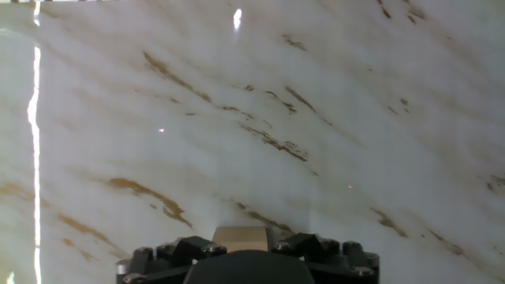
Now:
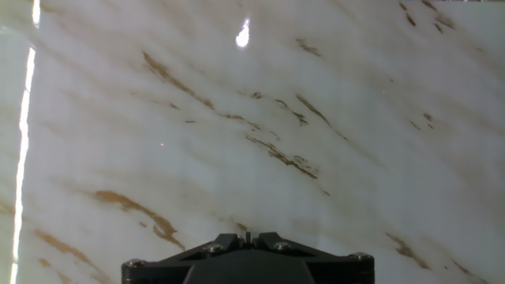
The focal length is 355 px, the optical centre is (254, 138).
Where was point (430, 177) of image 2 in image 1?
[406, 156]
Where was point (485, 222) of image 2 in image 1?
[456, 194]
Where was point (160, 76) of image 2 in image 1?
[160, 74]
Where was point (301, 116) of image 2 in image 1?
[290, 105]
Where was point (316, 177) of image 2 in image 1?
[305, 159]
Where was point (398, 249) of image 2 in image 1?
[380, 221]
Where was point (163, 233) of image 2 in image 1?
[172, 213]
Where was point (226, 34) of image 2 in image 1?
[219, 32]
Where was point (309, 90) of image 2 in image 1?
[297, 81]
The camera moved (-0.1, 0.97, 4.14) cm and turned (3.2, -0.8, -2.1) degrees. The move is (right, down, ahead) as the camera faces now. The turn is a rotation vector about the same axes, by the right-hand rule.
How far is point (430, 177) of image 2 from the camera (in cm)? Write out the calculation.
Match in image 1: (406, 156)
Lens distortion: small
Without the rotation = (406, 156) rotated by (-3.2, 0.8, 2.1) degrees = (412, 182)
Parallax in x = 412 - 430 = -18 px
Pixels from centre = 412 - 254 = 158 px
Depth = (focal length × move right - pixels from centre × move ahead) / parallax = (355 × (-0.1) - 158 × 4.14) / (-18) = (-35.5 - 654.12) / (-18) = -689.62 / (-18) = 38.3 cm
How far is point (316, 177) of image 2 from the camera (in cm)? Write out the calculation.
Match in image 1: (305, 159)
Lens distortion: small
Without the rotation = (305, 159) rotated by (-3.2, 0.8, 2.1) degrees = (309, 181)
Parallax in x = 309 - 316 = -7 px, too small to triangulate
Estimated depth ≈ 37.8 cm
